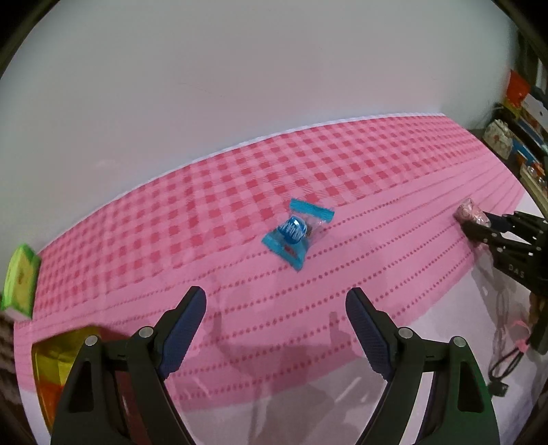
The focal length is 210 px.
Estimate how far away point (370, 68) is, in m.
0.257
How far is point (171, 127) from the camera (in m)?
0.239
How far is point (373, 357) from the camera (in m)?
0.069
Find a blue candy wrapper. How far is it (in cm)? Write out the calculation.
Position in the image: (290, 240)
Endpoints: (280, 256), (312, 204)
Size in pixels = sqrt((312 - 280)**2 + (256 - 204)**2) = 61 px
True size ~ 5.5 cm
Depth = focal length * true size / size in pixels = 210 * 5.5 / 61 = 18.9 cm
